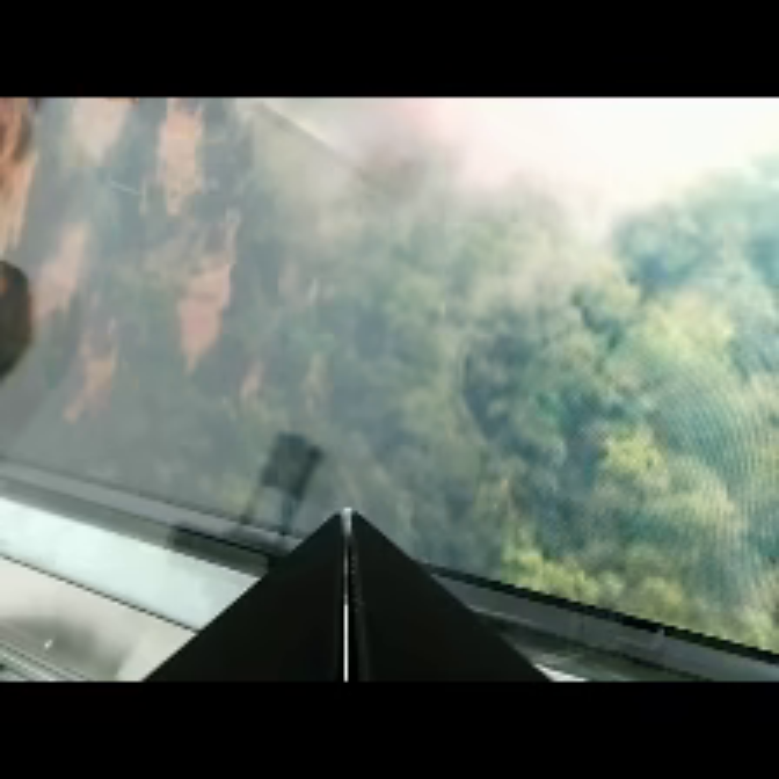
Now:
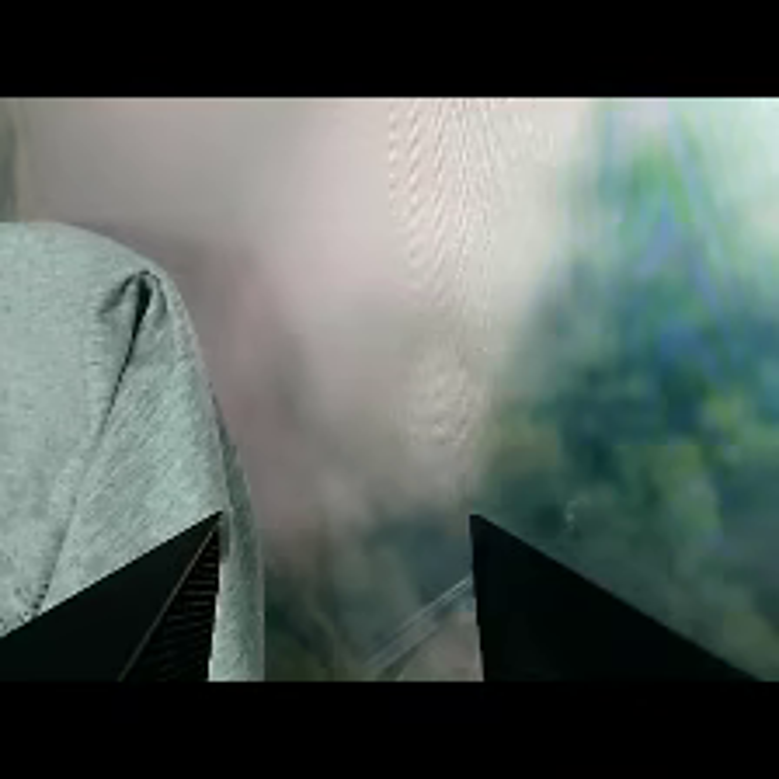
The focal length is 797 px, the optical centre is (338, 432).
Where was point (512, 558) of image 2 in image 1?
on the gripper
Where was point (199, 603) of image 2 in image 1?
on the gripper
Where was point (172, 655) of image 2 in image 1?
on the gripper
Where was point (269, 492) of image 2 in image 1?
out of view
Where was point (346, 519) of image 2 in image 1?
out of view
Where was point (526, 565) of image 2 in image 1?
on the gripper
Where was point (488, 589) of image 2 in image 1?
on the gripper
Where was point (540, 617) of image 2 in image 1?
on the gripper
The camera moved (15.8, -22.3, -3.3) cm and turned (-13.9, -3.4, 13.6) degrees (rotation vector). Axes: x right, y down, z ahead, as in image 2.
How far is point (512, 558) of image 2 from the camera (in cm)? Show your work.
In image 1: it moves with the camera, so can't triangulate
Depth by eye ≈ 16.9 cm
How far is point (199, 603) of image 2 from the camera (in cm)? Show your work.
In image 1: it moves with the camera, so can't triangulate
Depth by eye ≈ 17.3 cm
